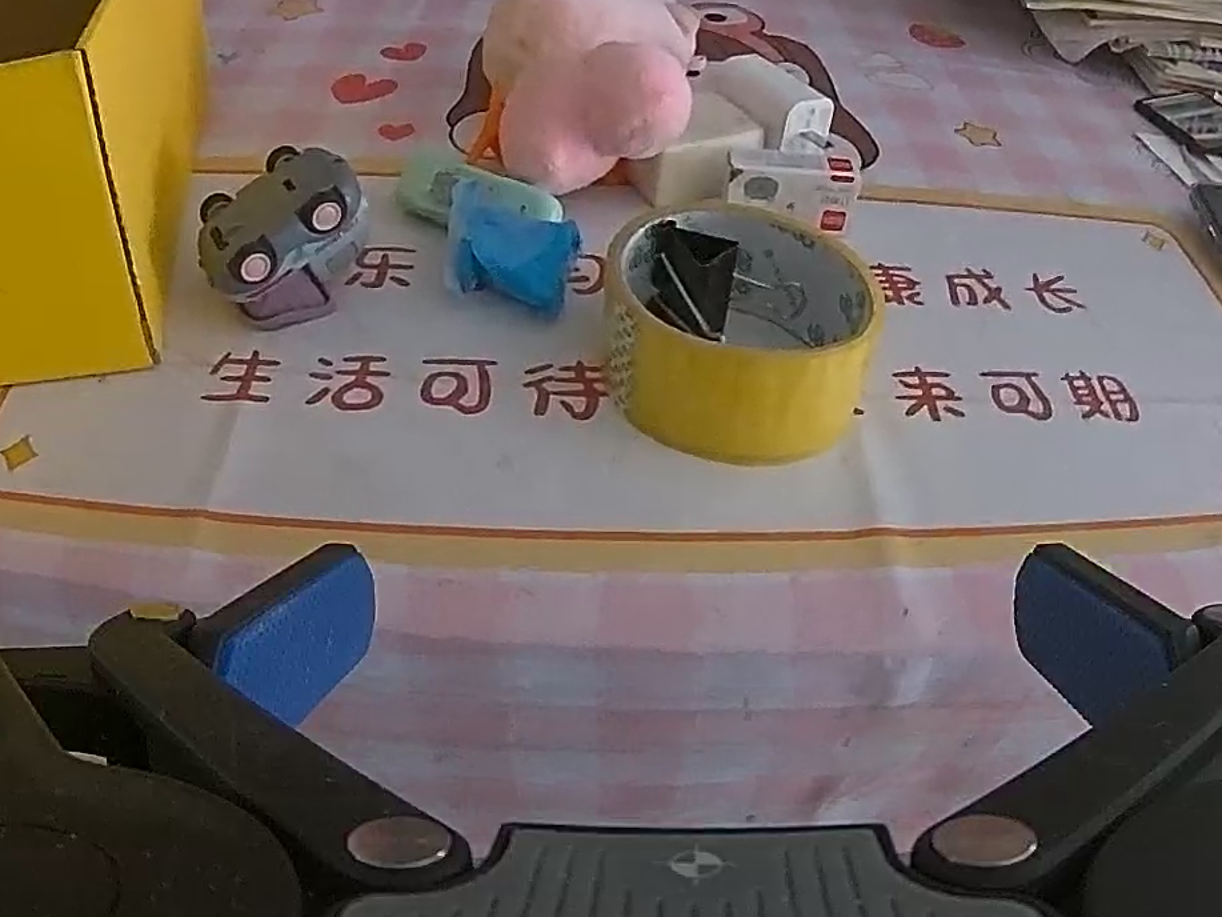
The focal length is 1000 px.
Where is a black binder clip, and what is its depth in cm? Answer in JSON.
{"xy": [693, 272], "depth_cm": 32.5}
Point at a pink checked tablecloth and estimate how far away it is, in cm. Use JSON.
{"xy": [726, 632], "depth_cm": 25.9}
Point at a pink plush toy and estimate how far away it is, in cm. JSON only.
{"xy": [593, 72], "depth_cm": 37.2}
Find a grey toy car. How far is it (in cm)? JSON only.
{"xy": [280, 232], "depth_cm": 30.6}
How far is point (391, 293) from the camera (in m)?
0.350
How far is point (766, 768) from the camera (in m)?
0.228
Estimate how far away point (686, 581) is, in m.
0.270
